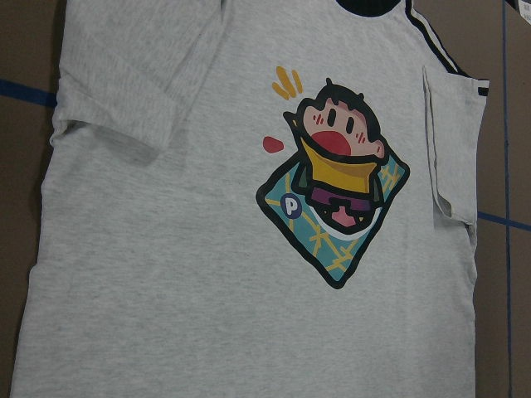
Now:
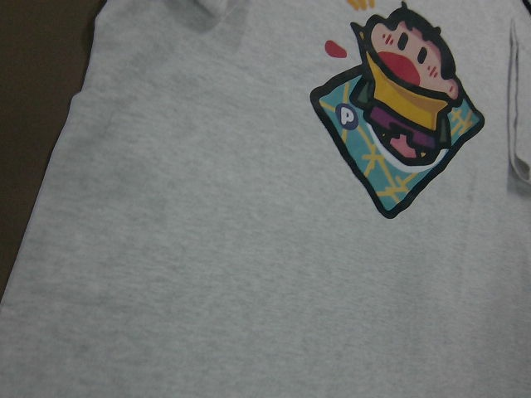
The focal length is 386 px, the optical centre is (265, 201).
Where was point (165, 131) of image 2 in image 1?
[126, 276]
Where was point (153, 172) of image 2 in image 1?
[120, 320]
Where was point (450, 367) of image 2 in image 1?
out of view
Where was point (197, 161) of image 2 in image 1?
[160, 295]
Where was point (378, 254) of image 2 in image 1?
[334, 323]
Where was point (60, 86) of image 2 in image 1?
[12, 263]
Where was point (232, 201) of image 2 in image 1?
[199, 321]
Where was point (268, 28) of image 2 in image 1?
[209, 144]
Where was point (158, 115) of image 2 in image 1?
[116, 263]
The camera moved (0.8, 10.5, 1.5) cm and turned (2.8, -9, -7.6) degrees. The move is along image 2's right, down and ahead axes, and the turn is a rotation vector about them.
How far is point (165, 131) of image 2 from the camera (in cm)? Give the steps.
In image 1: (126, 276)
Lens distortion: small
Corrected for the turn = (126, 276) rotated by (-2.8, 9, 7.6) degrees = (181, 277)
Parallax in y = 277 - 131 = 146 px
Pixels from centre = 277 - 201 = 76 px
Depth = (focal length * move down - pixels from centre * move ahead) / parallax = (386 * 10.5 - 76 * 1.5) / 146 = (4053 - 114) / 146 = 3939 / 146 = 27.0 cm
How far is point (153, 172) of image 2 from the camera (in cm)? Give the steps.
In image 1: (120, 320)
Lens distortion: small
Corrected for the turn = (120, 320) rotated by (-2.8, 9, 7.6) degrees = (169, 319)
Parallax in y = 319 - 172 = 147 px
Pixels from centre = 319 - 201 = 118 px
Depth = (focal length * move down - pixels from centre * move ahead) / parallax = (386 * 10.5 - 118 * 1.5) / 147 = (4053 - 177) / 147 = 3876 / 147 = 26.4 cm
